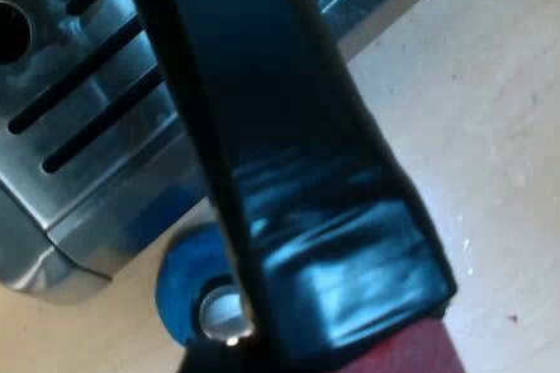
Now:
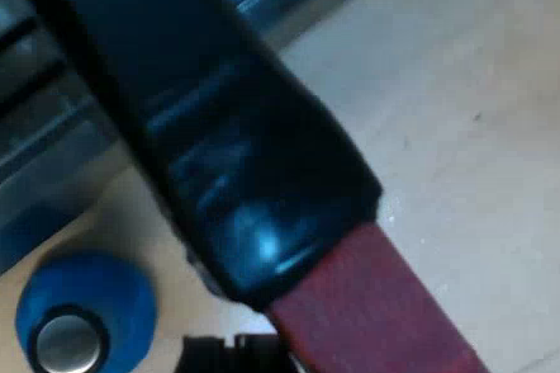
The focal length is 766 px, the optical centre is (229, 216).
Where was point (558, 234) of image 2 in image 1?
out of view
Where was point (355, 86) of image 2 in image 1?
[477, 42]
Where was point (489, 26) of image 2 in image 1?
out of view
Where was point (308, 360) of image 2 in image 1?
on the gripper
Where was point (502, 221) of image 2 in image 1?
out of view
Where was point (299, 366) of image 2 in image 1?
on the gripper
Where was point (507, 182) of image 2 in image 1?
out of view
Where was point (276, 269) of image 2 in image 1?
moved
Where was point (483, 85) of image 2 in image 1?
out of view
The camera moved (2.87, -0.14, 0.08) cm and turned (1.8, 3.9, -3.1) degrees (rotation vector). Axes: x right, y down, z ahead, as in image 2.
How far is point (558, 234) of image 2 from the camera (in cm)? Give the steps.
Match in image 1: out of view, so can't triangulate
Depth ≈ 31.9 cm
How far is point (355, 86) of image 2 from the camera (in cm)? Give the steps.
Match in image 1: (477, 42)
Lens distortion: small
Without the rotation = (477, 42) rotated by (-1.8, -3.9, 3.1) degrees = (427, 82)
Shift in x = 427 - 355 = 72 px
Pixels from centre = 427 - 229 = 198 px
Depth = (focal length · move right - pixels from centre · move ahead) / shift = (766 · 2.87 - 198 · 0.08) / 72 = (2198.42 - 15.84) / 72 = 2182.58 / 72 = 30.3 cm
